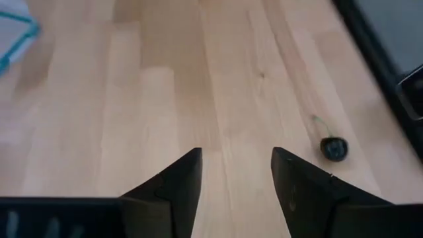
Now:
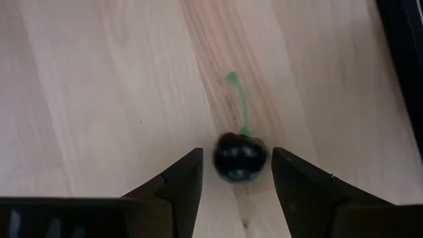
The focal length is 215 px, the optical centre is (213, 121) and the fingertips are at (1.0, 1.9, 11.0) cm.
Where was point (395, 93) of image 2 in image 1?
[399, 128]
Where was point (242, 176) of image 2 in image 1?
[338, 157]
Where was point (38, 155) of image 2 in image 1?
[207, 144]
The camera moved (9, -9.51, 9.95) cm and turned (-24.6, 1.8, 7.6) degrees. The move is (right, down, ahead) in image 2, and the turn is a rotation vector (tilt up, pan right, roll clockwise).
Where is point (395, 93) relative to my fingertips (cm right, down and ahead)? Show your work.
Same point in image 1: (399, 128)
Lens distortion: small
Corrected for the turn = (399, 128) rotated by (24.6, -1.8, -7.6) degrees = (400, 5)
Shift in y = 5 − 93 = -88 px
Pixels from centre = 5 − 121 = -116 px
Depth = (focal length × move down − pixels from centre × move ahead) / shift = (215 × (-9.51) − (-116) × 9.95) / (-88) = (-2044.65 − (-1154.2)) / (-88) = -890.45 / (-88) = 10.1 cm
Right of the camera ≈ 8.7 cm
Down from the camera ≈ -1.3 cm
Offset = (right, down, depth) − fingertips = (8.7, -1.3, 10.1) − (1.0, 1.9, 11.0) = (7.7, -3.2, -0.9) cm
Between the fingers? no
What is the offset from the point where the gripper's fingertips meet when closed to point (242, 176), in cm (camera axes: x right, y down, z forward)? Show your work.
Same point in image 1: (338, 157)
Lens distortion: small
Corrected for the turn = (338, 157) rotated by (24.6, -1.8, -7.6) degrees = (331, 46)
Shift in y = 46 − 176 = -130 px
Pixels from centre = 46 − 121 = -75 px
Depth = (focal length × move down − pixels from centre × move ahead) / shift = (215 × (-9.51) − (-75) × 9.95) / (-130) = (-2044.65 − (-746.25)) / (-130) = -1298.4 / (-130) = 10.0 cm
Right of the camera = (x − centre x) × depth / focal length = (242 − 213) × 10.0 / 215 = 1.3 cm
Down from the camera = (y − centre y) × depth / focal length = (176 − 121) × 10.0 / 215 = 2.6 cm
Offset = (right, down, depth) − fingertips = (1.3, 2.6, 10.0) − (1.0, 1.9, 11.0) = (0.3, 0.7, -1.0) cm
Between the fingers? yes
